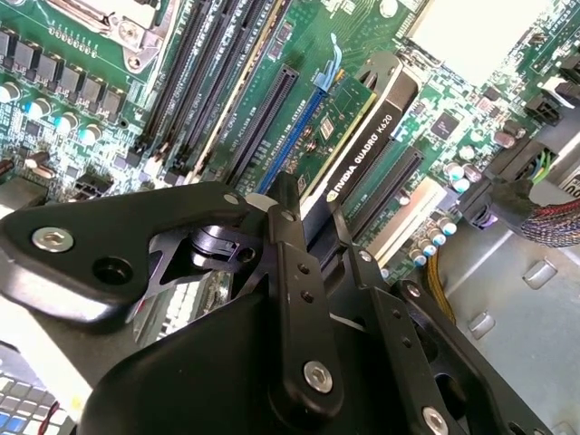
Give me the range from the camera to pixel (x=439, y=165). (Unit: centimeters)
20.3
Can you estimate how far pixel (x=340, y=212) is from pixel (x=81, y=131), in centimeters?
13.9
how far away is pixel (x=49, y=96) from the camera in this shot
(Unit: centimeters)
18.0
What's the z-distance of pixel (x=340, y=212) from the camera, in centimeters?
14.0
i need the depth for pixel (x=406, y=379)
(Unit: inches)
2.8
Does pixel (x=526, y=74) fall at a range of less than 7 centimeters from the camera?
No.
